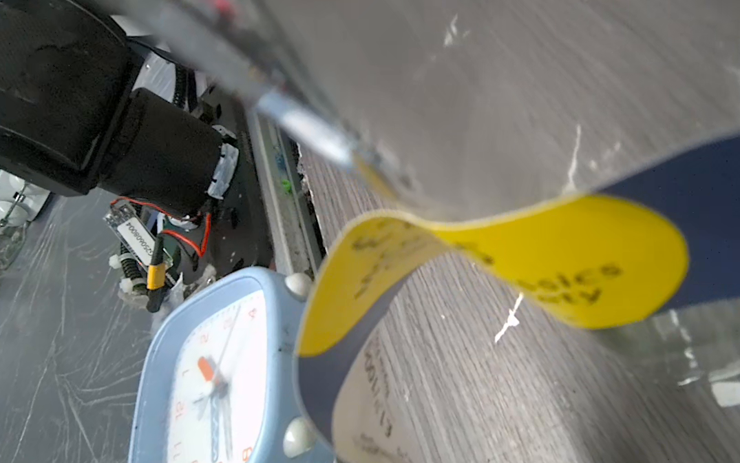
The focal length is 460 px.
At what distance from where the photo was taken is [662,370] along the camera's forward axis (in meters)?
0.12

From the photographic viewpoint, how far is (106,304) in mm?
405

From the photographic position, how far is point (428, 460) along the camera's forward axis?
162 mm

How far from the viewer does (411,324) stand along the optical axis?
0.616 ft

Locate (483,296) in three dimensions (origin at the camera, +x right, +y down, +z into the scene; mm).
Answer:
(43, 23, 167)

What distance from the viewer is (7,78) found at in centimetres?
23.9

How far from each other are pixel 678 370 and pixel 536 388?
0.04 meters

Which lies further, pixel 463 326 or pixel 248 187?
pixel 248 187

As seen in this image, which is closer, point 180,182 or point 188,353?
point 188,353

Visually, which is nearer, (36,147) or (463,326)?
(463,326)

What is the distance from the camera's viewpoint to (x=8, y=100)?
0.24 m

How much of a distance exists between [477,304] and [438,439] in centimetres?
4.7

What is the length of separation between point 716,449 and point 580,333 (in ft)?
0.15

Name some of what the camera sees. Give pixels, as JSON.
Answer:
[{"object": "label", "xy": [522, 250]}]

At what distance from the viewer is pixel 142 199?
0.31 meters

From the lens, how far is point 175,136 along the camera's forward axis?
30.8 centimetres

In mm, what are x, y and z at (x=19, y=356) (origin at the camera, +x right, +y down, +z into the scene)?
(-332, 114, 510)

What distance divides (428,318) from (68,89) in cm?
20.5
